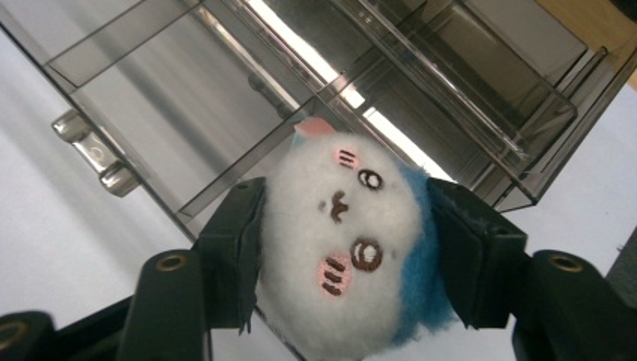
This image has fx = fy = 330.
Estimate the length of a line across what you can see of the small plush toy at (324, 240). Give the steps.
Physical size: about 4.1 cm
Edge pixels: (261, 253), (432, 219)
Size in the image = sqrt((432 - 261)^2 + (253 - 219)^2) = 174 px
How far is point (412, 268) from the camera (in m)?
0.070
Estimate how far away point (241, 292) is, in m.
0.066
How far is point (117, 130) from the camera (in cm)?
19.3
